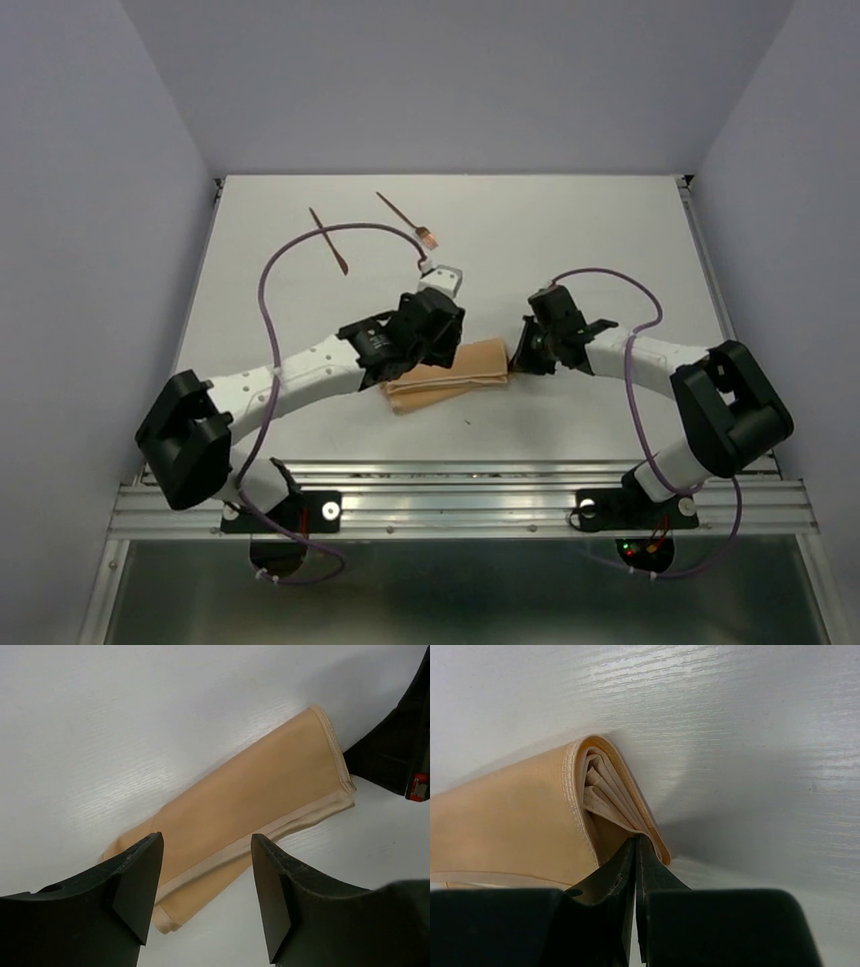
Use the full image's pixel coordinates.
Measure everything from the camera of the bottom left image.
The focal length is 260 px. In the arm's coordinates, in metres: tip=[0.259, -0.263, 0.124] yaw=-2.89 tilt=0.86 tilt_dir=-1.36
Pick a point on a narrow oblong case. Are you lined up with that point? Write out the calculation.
Narrow oblong case: at (255, 799)
Where the gripper would land if lowered straight down: (206, 824)
Offset right in the image ≈ 0.046 m
Offset up in the image ≈ 0.023 m
Image right, in the arm's axes = (cos(yaw), sin(yaw)) = (cos(-2.89), sin(-2.89)) = (-0.969, -0.249)
Image up, in the arm's axes = (-sin(yaw), cos(yaw)) = (0.249, -0.969)
Move = offset right × image right + offset up × image up = 0.046 × (-0.969, -0.249) + 0.023 × (0.249, -0.969) = (-0.039, -0.034) m
New position = tip + move = (0.259, -0.263) + (-0.039, -0.034) = (0.220, -0.297) m
Distance to move = √((-0.039)² + (-0.034)²) = 0.052 m
Lined up (within 0.02 m)? 0.052 ≥ 0.02, so no
